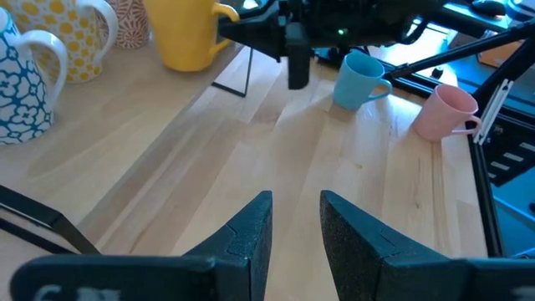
To point my fingers straight at the patterned mug @ (27, 104), up or down in my image?

up

Estimate the distance between the fingertips and the handle @ (110, 16). [m] Just the number.

0.300

What lateral correction lines the TCP up with the patterned mug @ (27, 104) in m? Just the number. Count right as positive.

-0.230

I need the approach-axis distance from the fingertips to the patterned mug @ (27, 104). [m] Just the number.

0.145

